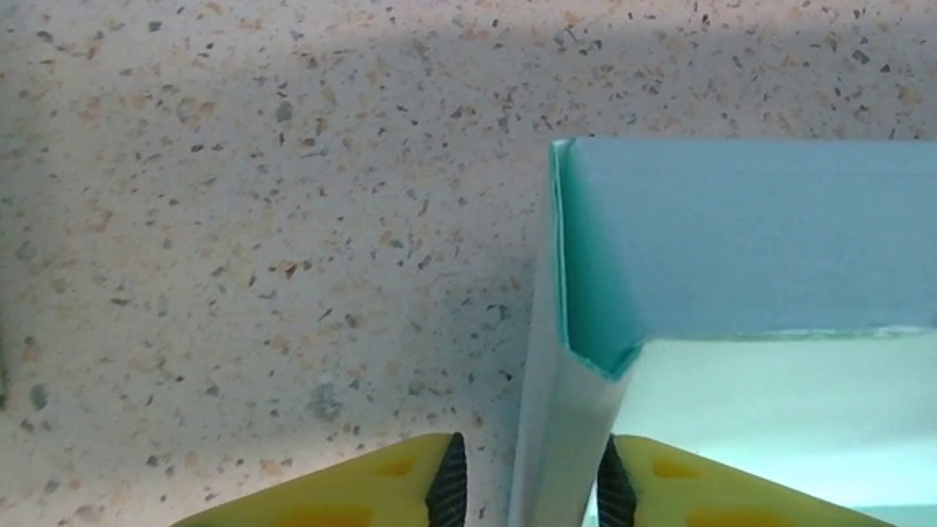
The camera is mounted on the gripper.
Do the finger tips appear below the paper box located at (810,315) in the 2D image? yes
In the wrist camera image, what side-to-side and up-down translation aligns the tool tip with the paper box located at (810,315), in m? 0.032 meters right / 0.031 meters up
